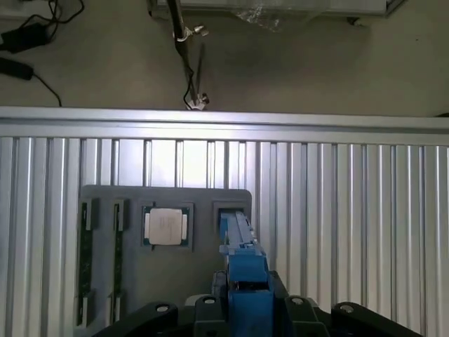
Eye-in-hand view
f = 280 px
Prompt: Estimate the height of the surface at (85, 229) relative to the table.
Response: About 2.7 centimeters

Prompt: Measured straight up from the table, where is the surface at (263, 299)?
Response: About 24.0 centimeters

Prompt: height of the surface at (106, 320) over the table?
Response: About 2.1 centimeters

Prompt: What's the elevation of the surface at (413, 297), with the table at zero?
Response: About 0.0 centimeters

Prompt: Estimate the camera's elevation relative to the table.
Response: About 34.7 centimeters

